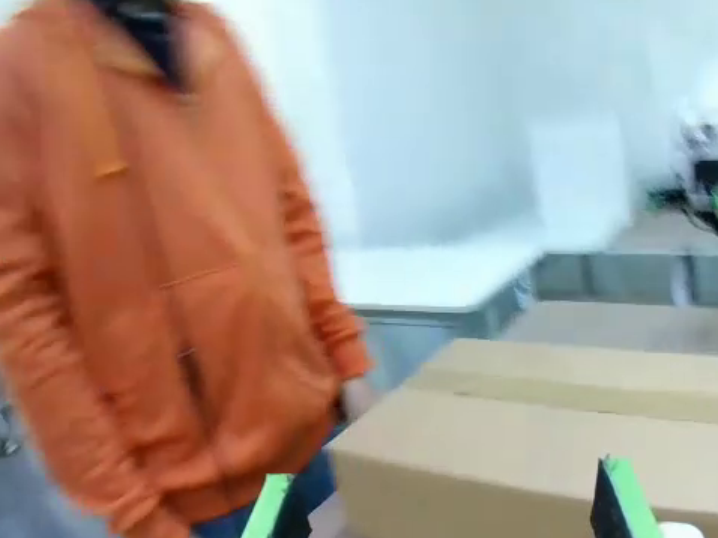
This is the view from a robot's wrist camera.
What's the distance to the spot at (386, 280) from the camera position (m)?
roughly 1.303 m
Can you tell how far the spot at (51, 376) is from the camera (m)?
roughly 0.447 m
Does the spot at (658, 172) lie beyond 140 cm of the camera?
yes
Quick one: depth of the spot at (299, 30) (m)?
roughly 1.933 m
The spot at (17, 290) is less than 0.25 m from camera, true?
no
